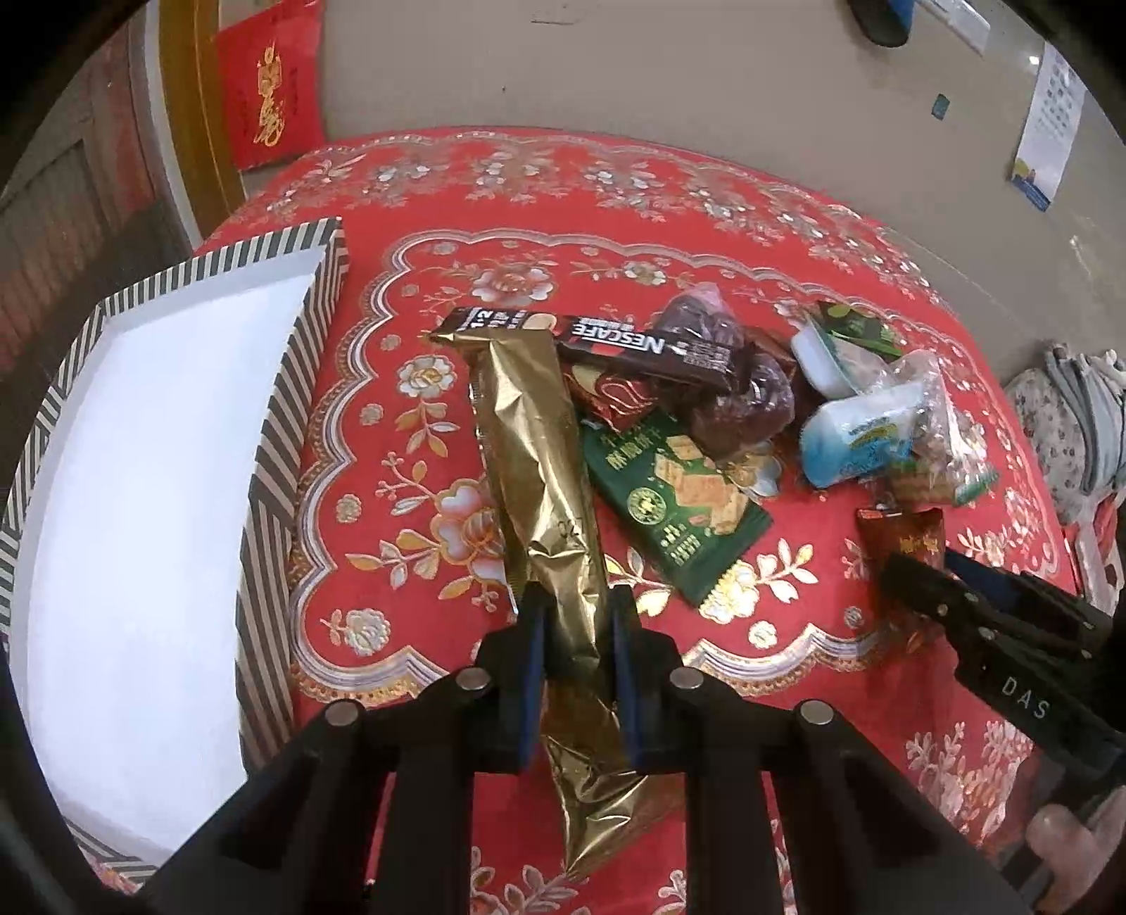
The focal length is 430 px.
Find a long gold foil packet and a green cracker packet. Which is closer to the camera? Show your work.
Long gold foil packet: at (542, 451), depth ≈ 11.6 cm
Green cracker packet: at (676, 507), depth ≈ 15.9 cm
Comparison: 11.6 < 15.9
Answer: long gold foil packet
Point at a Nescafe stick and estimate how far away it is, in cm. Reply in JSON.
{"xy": [634, 345], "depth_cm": 16.6}
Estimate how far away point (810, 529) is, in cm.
17.5
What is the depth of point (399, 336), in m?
0.195
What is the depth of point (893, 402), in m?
0.162
